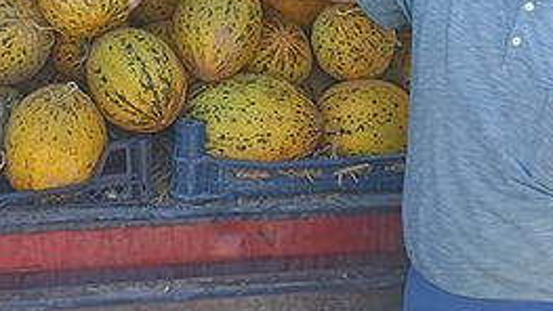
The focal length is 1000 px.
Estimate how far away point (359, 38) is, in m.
2.73
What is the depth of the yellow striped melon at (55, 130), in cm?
233.0
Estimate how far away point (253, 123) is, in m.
2.48
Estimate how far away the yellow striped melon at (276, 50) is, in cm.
273.2
